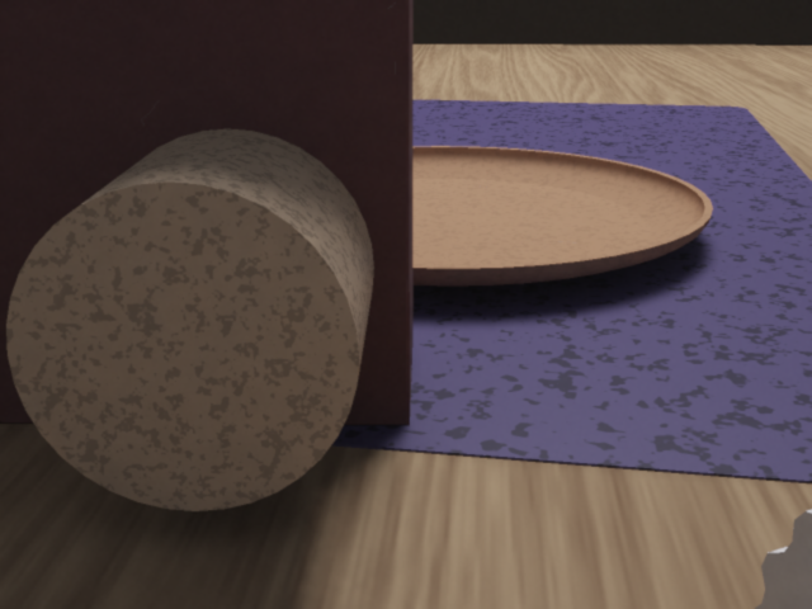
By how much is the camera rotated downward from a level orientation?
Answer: around 19 deg
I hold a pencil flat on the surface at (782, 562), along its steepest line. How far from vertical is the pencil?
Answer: around 0 deg
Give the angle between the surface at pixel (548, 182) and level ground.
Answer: around 11 deg
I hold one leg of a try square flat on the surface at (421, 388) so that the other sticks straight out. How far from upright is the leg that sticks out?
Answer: around 0 deg
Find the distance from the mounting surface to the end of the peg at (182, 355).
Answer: around 3.7 cm
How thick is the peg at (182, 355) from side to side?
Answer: around 4.3 cm
